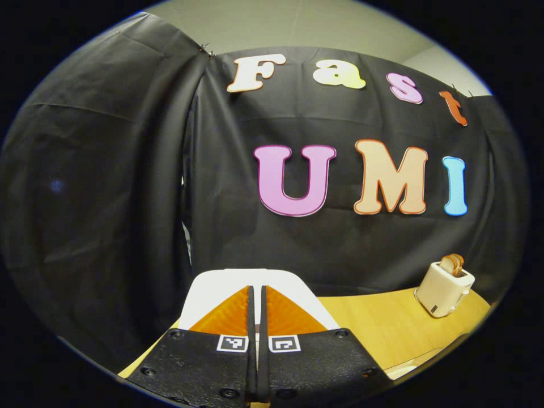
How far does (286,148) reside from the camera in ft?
2.072

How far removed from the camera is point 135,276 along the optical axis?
1.281 ft

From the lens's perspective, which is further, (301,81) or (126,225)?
(301,81)

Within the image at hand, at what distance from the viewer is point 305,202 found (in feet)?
2.083

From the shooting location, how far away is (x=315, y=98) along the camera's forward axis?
0.594 meters

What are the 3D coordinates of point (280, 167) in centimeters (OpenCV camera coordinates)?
(3.3, -15.0, 64.2)

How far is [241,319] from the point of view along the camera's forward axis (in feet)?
0.283

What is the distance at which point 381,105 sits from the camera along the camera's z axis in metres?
0.526

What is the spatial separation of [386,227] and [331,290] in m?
0.363

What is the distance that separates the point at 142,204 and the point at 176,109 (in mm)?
442

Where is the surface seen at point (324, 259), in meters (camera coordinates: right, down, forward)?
(0.204, 0.236, 0.640)

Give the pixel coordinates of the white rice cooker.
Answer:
(215, 286)

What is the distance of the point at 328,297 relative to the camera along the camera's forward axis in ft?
1.627

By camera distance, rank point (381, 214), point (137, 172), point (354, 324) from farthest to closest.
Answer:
point (381, 214), point (137, 172), point (354, 324)

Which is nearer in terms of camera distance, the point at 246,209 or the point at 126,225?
the point at 126,225

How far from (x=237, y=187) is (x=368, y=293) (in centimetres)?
75.1

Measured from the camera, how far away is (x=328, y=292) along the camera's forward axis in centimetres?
64.9

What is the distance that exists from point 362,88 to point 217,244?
3.160 ft
